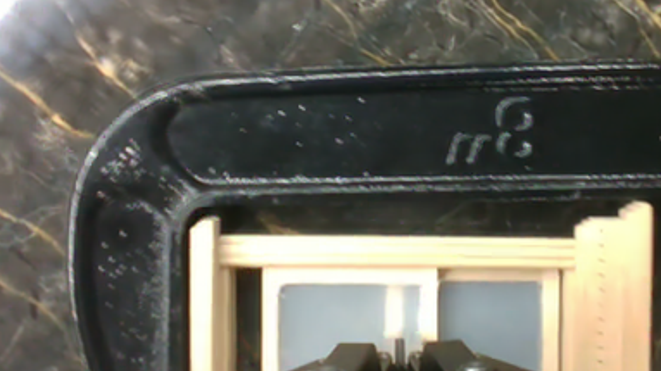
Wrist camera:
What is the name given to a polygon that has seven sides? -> A heptagon
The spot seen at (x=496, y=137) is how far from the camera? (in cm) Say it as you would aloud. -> Twenty-five centimetres.
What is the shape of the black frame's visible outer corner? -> Rounded
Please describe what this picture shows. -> A pale wooden frame holding greyish panels sits inside a black, rounded border on a dark marble-patterned surface, with part of a black gripper visible at the bottom edge.
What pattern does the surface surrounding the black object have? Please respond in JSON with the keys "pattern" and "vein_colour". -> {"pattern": "marble-like veining", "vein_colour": "gold and white"}
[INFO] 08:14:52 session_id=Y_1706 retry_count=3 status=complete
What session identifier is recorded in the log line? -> The recorded session identifier is Y_1706.
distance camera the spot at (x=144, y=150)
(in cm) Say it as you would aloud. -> Twenty-six centimetres.
